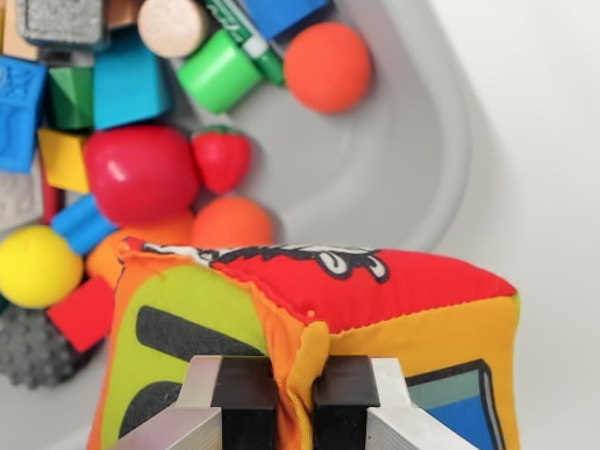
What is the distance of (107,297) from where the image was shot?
1.519ft

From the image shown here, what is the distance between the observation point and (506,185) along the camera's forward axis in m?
0.48

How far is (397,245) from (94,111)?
0.23 meters

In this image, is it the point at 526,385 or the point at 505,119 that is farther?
the point at 526,385

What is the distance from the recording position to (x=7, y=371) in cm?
45.3

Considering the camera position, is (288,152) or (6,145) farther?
(288,152)

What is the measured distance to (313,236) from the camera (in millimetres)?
478

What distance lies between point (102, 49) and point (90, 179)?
0.09 m

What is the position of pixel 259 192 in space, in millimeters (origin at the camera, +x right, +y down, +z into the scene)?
(-32, -26, 476)

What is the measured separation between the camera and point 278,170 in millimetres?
470

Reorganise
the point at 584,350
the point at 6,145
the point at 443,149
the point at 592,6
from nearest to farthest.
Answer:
the point at 443,149 < the point at 6,145 < the point at 592,6 < the point at 584,350

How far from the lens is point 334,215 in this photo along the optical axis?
474mm

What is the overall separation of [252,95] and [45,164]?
158 millimetres

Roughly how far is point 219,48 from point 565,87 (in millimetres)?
268

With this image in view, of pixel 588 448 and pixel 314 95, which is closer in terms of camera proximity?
pixel 314 95

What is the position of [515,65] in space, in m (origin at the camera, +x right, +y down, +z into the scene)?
(0.166, -0.123, 0.451)

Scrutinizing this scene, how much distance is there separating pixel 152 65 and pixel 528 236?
329mm

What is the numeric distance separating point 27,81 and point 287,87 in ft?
0.59

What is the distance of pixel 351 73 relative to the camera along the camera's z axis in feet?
1.30

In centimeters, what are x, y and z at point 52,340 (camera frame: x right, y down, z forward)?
(-18.6, 8.7, 45.4)

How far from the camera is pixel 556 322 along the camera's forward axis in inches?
20.35

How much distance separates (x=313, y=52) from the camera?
393mm

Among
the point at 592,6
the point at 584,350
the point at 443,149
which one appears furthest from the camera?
the point at 584,350
